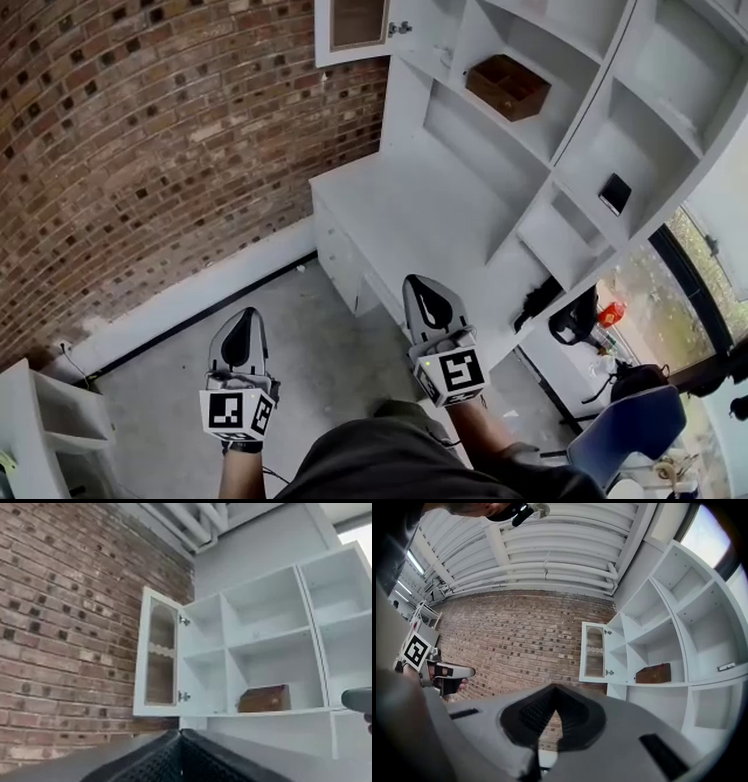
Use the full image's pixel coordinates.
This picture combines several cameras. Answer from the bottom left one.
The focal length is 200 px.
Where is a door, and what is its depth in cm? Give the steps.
Location: (159, 654)
Edge pixels: (155, 716), (164, 595)
Size in pixels = √((164 - 155)² + (716 - 595)²) = 121 px
Real size ≈ 64.3 cm
Depth = focal length · real size / size in pixels = 200 · 64.3 / 121 = 106.3 cm
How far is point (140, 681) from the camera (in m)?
0.87
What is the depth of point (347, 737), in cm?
67.0
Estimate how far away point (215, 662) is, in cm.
118.2
